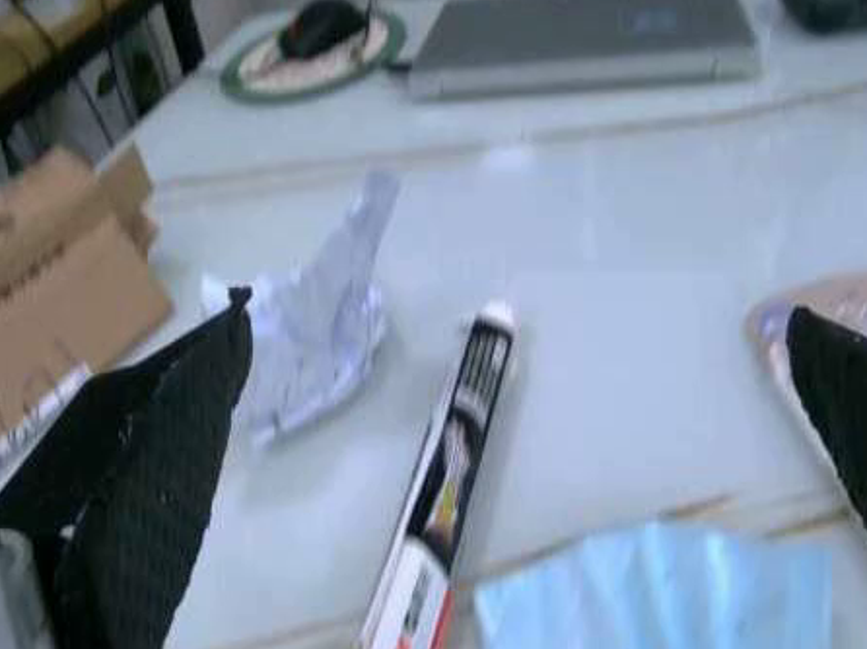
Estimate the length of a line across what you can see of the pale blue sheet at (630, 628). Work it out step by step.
Physical span ≈ 13.2 cm
Opposite edges: (479, 631), (833, 625)
Apparent span = √((833 - 479)² + (631 - 625)²) = 354 px
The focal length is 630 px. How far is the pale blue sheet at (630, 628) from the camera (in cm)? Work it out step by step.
Depth = focal length × physical span / apparent span = 630 × 13.2 / 354 = 23.5 cm
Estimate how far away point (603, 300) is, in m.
0.370
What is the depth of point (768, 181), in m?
0.423
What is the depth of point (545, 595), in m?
0.257
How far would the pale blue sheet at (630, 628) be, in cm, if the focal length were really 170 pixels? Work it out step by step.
Depth = focal length × physical span / apparent span = 170 × 13.2 / 354 = 6.3 cm
